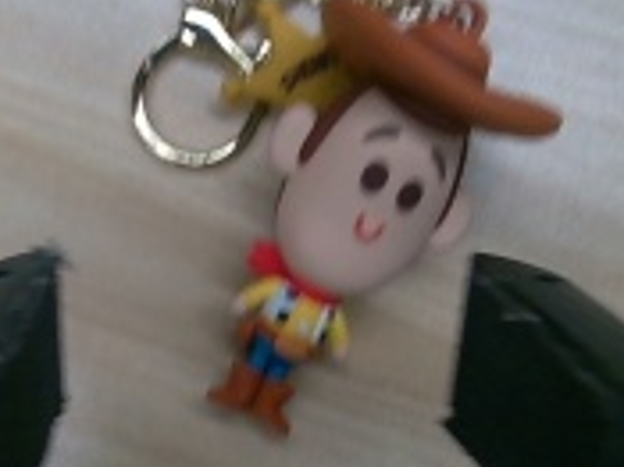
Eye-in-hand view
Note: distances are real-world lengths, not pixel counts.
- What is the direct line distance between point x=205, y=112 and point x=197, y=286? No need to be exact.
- About 31 millimeters
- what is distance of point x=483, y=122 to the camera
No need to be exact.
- About 121 millimeters
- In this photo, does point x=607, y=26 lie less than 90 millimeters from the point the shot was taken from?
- Nope
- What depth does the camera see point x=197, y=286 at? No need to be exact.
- About 138 millimeters
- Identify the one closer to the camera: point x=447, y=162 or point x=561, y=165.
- Point x=447, y=162
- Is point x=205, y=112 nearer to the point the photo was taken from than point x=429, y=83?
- Nope
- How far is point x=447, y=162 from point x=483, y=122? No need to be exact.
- About 8 millimeters
